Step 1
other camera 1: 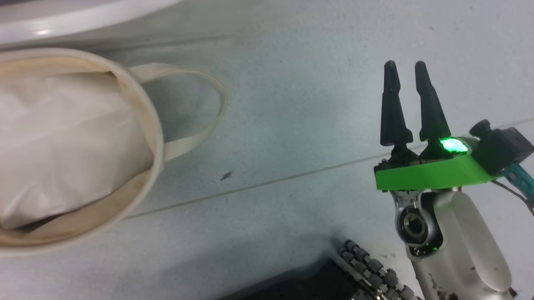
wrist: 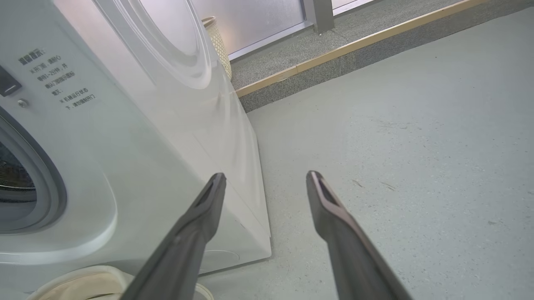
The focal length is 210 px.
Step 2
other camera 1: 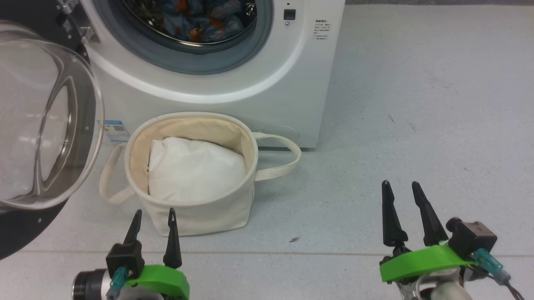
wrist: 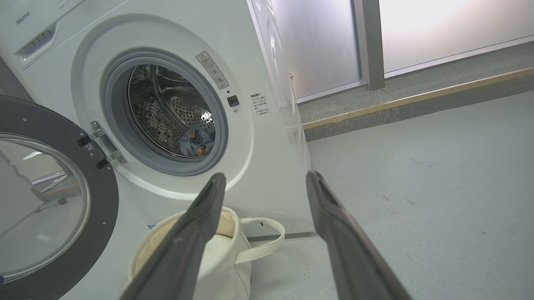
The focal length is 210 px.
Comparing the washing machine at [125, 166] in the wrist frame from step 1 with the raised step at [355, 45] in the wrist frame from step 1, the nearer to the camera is the washing machine.
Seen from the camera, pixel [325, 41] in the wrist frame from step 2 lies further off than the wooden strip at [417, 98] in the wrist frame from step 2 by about 168 millimeters.
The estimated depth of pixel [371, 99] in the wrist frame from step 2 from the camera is 1118 millimeters.
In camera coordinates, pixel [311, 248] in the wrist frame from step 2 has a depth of 624 millimeters.
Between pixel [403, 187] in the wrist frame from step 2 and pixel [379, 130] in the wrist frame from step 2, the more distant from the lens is pixel [379, 130] in the wrist frame from step 2.
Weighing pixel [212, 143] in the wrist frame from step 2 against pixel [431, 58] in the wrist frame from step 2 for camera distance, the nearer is pixel [212, 143] in the wrist frame from step 2.
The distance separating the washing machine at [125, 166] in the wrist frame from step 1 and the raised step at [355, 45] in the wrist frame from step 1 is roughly 892 millimeters.
